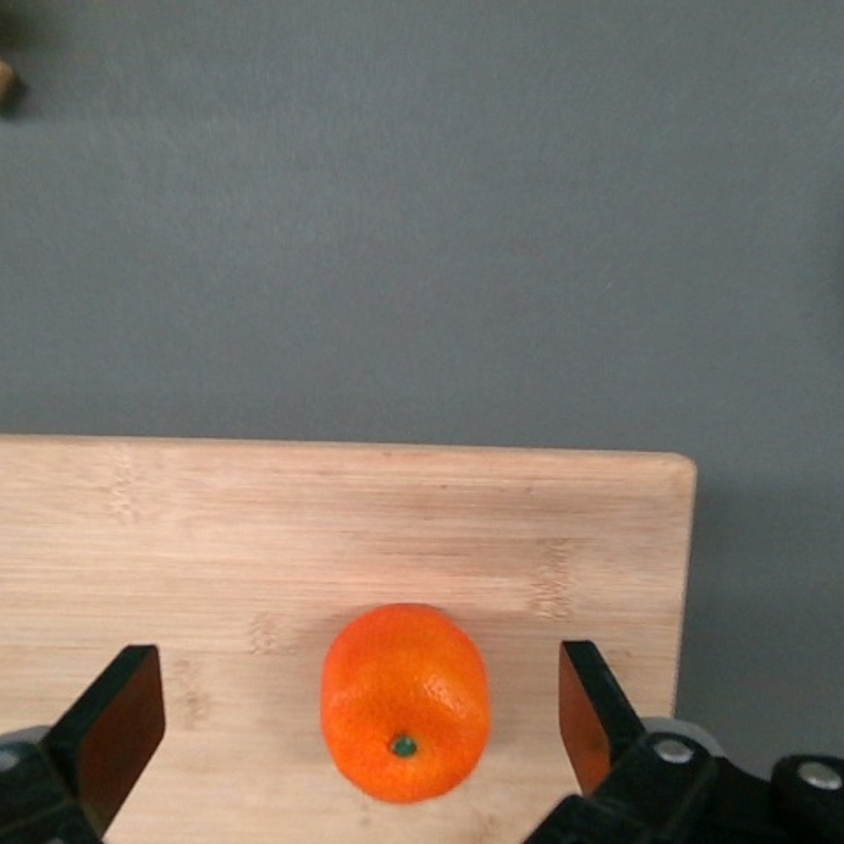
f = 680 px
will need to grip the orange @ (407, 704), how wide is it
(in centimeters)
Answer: Around 6.2 centimeters.
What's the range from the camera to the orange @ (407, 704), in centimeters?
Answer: Around 24.4 centimeters.
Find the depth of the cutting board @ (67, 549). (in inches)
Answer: Around 11.5 inches.
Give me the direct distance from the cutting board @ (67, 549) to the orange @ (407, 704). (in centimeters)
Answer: Around 16.1 centimeters.
